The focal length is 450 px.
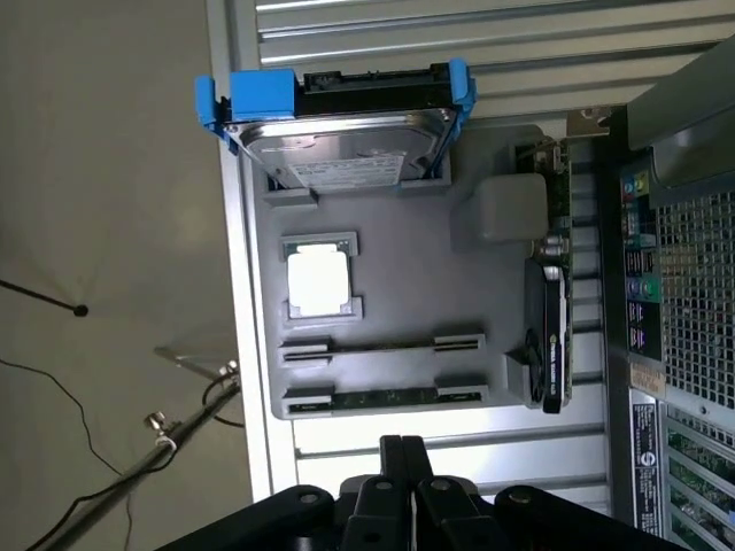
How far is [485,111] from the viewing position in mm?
339

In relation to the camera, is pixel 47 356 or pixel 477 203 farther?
pixel 47 356

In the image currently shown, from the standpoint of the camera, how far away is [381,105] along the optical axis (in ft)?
0.610

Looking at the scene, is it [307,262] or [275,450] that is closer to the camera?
[307,262]

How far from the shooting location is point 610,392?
324 mm

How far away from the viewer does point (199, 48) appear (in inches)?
46.66

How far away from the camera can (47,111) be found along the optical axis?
3.969ft

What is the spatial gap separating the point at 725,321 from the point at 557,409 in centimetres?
9.8

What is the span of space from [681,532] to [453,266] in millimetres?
237

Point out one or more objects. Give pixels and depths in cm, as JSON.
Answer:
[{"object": "ram", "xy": [386, 396], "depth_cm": 33.0}, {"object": "grey parts tray", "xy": [391, 246], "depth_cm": 33.5}, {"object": "unfilled stick holder", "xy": [379, 343], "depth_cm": 33.6}, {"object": "processor chip", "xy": [317, 281], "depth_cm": 32.3}, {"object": "fan card", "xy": [550, 333], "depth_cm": 26.1}, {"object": "blue caddy", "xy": [333, 126], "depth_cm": 19.1}]

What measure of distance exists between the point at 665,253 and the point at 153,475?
4.367ft

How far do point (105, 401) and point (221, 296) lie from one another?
432mm

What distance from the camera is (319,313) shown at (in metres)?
0.325

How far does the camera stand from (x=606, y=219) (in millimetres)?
322

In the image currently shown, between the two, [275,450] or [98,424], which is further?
[98,424]

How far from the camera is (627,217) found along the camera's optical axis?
311 mm

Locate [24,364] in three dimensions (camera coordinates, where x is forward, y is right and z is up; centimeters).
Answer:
(122.6, -93.8, -23.0)

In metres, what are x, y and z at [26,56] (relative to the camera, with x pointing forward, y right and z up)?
(1.211, -0.919, 0.607)
